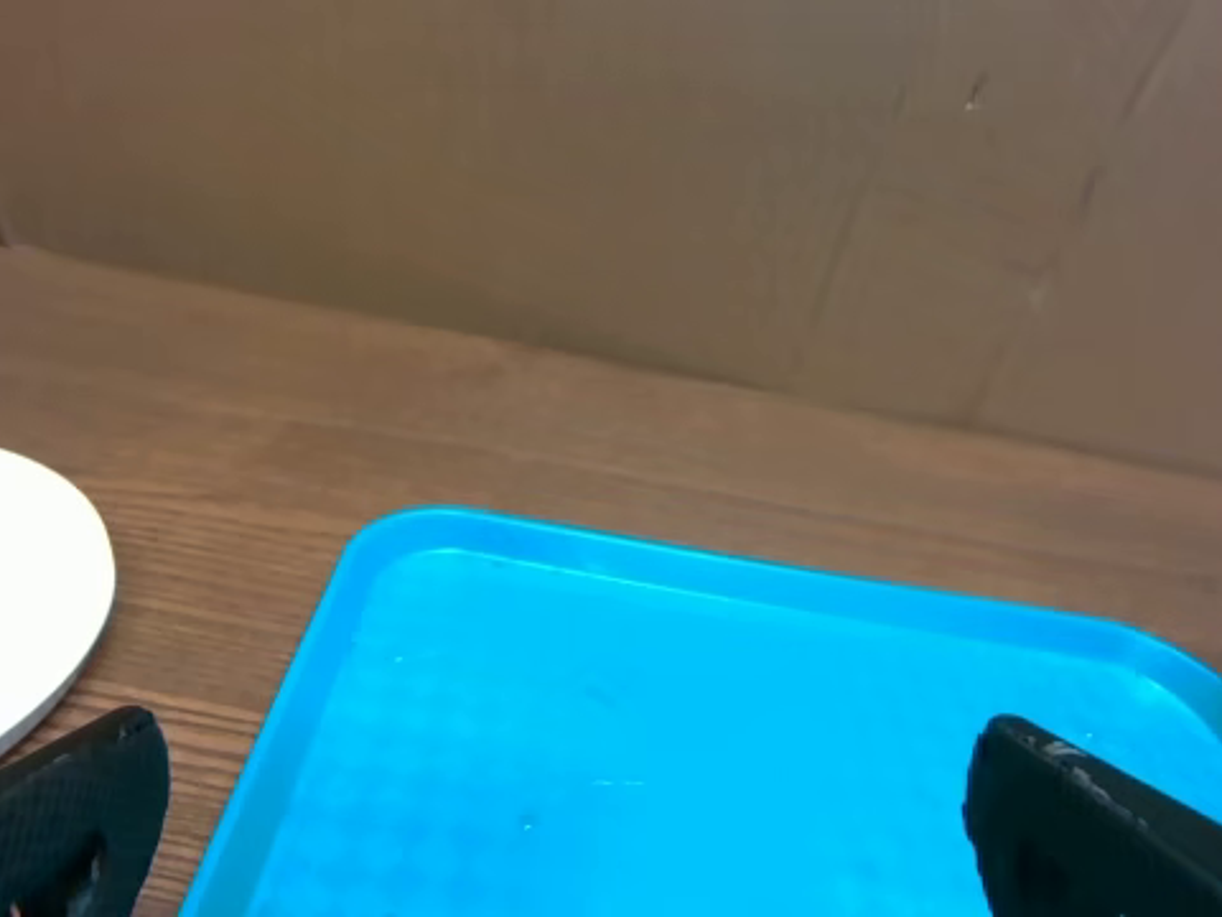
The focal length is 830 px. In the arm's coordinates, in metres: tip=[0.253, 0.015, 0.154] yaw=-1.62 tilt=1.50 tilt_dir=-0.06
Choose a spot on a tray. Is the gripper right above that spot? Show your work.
Tray: at (602, 724)
Where the gripper would land: below the picture
Gap right in the picture ≈ 0.044 m
Gap up in the picture ≈ 0.154 m
Picture right, in the arm's axes = (cos(yaw), sin(yaw)) = (cos(-1.62), sin(-1.62)) = (-0.049, -0.999)
Picture up, in the arm's axes = (-sin(yaw), cos(yaw)) = (0.999, -0.049)
Move = gap right × picture right + gap up × picture up = 0.044 × (-0.049, -0.999) + 0.154 × (0.999, -0.049) = (0.152, -0.052) m
Target = tip + move = (0.253, 0.015) + (0.152, -0.052) = (0.405, -0.037) m
Length of the move = √(0.152² + (-0.052)²) = 0.161 m
Lined up (within 0.02 m)? 0.161 ≥ 0.02, so no
